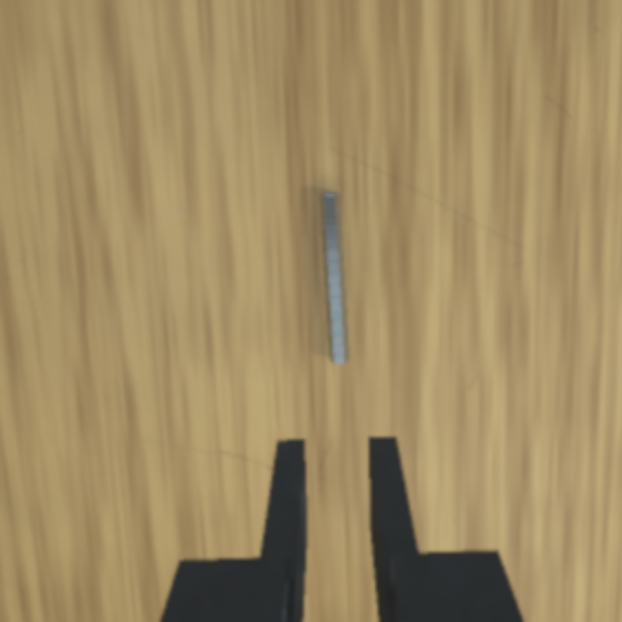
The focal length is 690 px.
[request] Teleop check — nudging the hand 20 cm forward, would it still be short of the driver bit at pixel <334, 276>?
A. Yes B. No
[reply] B. No
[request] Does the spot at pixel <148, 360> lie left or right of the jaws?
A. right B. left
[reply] B. left
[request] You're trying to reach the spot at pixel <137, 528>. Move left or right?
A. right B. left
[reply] B. left
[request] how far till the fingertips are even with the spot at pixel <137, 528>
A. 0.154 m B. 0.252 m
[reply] A. 0.154 m
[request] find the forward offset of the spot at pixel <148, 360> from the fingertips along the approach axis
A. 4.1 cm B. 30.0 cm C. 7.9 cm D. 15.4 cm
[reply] D. 15.4 cm
